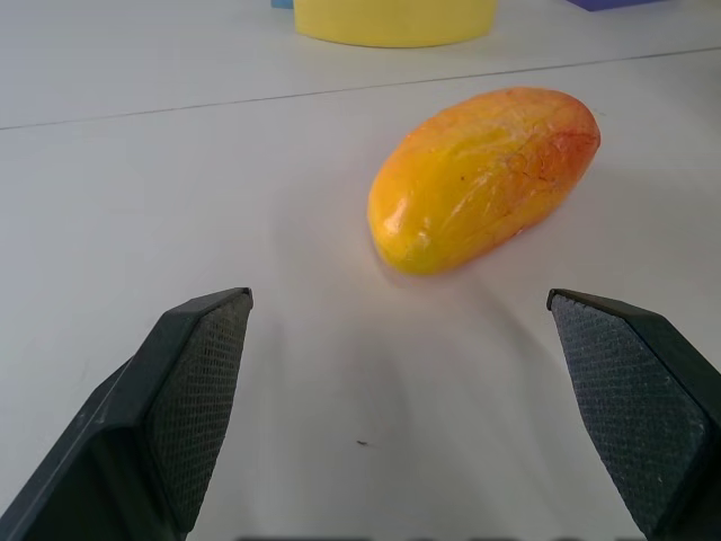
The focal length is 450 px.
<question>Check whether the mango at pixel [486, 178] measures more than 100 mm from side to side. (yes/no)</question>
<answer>No</answer>
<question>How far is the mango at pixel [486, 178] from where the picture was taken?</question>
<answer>0.134 m</answer>
